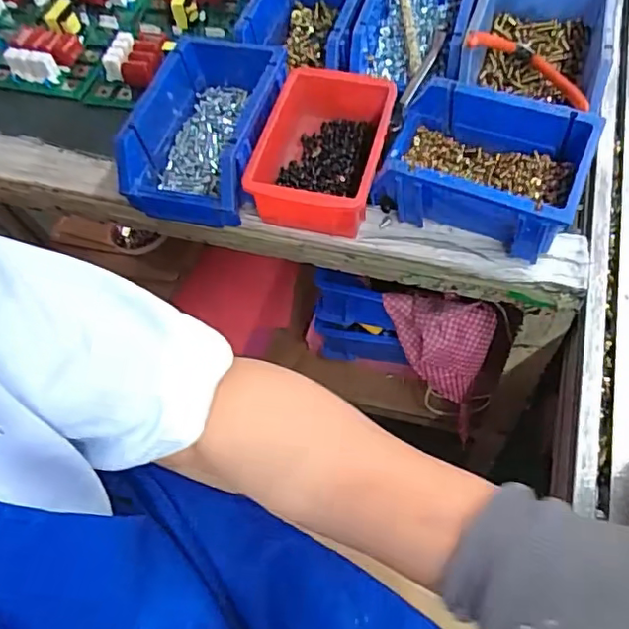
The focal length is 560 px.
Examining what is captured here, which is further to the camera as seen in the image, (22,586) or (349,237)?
(349,237)

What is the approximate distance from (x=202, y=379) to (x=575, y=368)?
0.28m

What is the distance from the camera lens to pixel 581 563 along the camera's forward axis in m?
0.23

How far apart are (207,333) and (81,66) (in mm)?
420

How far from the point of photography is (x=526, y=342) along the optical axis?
499 millimetres

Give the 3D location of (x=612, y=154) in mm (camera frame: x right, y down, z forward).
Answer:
(289, -155, 512)

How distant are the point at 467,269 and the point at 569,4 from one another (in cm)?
30.5

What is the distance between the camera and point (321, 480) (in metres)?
0.30

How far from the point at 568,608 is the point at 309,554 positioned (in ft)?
0.82

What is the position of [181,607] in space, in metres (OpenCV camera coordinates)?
(-0.090, 0.202, 0.417)

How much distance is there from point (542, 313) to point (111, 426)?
0.33 m

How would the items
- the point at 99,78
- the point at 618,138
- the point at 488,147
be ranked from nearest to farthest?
the point at 488,147
the point at 618,138
the point at 99,78

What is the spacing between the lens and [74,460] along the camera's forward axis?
12.08 inches

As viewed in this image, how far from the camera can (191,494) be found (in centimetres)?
47.1

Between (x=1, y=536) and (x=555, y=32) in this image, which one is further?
(x=555, y=32)

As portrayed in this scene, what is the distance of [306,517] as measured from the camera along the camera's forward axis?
31.7 centimetres

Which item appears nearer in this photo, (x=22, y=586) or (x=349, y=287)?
(x=22, y=586)

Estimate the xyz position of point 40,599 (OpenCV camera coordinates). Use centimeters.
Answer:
(-11.8, 12.3, 26.8)

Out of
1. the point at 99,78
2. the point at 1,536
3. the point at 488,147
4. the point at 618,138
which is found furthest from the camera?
the point at 99,78

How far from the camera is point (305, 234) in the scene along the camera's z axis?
1.560 feet

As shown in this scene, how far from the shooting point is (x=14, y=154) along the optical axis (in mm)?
557

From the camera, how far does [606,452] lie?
403mm

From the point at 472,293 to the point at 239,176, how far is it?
21.2 centimetres
